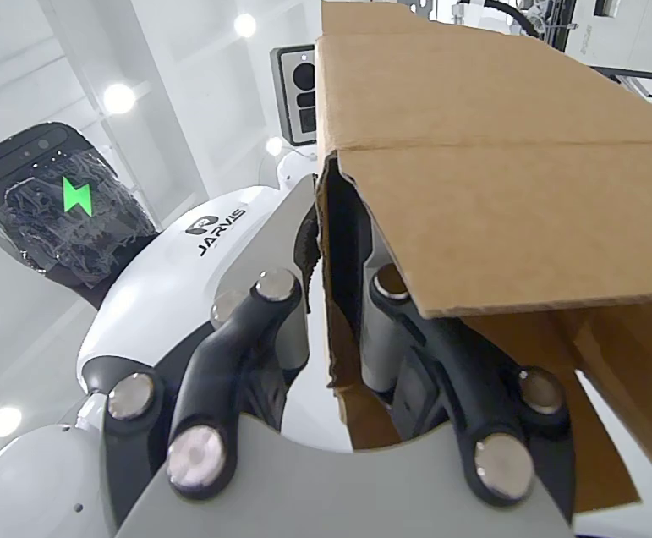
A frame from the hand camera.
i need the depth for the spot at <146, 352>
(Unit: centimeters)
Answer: Roughly 38.7 cm.
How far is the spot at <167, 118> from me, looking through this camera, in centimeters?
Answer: It's 398.7 cm away.
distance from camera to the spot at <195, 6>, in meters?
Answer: That's 3.978 m.
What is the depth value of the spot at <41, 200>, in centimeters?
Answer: It's roughly 48.1 cm from the lens.
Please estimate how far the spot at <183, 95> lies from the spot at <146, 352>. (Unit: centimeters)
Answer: I get 422.9 cm.
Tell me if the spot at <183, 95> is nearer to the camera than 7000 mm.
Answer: yep
